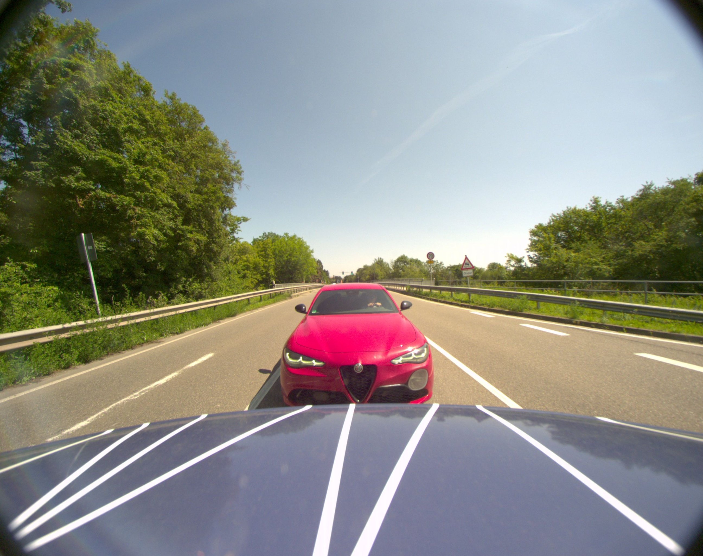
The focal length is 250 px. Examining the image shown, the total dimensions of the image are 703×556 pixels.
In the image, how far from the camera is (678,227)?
20013 mm

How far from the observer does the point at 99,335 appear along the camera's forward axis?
197 inches

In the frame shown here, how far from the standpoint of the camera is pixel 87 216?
28.1ft

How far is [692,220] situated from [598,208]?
25.5ft

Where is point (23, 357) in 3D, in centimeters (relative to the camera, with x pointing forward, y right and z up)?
(426, -568, -132)

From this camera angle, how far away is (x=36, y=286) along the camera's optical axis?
7410 mm

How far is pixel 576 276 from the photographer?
817 inches

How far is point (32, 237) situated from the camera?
25.0 ft

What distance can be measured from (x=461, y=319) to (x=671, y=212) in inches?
941

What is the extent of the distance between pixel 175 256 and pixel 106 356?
8422 mm

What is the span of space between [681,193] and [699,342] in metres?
23.1

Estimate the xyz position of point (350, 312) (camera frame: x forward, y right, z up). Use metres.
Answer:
(5.82, -0.06, -0.74)

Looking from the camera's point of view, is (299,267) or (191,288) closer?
(191,288)

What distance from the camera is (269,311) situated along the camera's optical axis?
13354mm

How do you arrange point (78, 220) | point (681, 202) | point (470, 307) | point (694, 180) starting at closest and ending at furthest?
point (78, 220) → point (470, 307) → point (681, 202) → point (694, 180)

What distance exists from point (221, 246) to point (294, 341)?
13138mm

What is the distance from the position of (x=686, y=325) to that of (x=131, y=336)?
45.0ft

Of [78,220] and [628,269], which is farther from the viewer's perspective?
[628,269]

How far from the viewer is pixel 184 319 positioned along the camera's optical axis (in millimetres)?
8459

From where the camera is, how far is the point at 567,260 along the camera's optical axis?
853 inches

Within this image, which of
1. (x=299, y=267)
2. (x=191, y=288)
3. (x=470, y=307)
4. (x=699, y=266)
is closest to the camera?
(x=470, y=307)

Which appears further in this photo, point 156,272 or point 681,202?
point 681,202

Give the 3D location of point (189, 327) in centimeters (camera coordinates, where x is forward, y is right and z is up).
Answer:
(809, -535, -151)
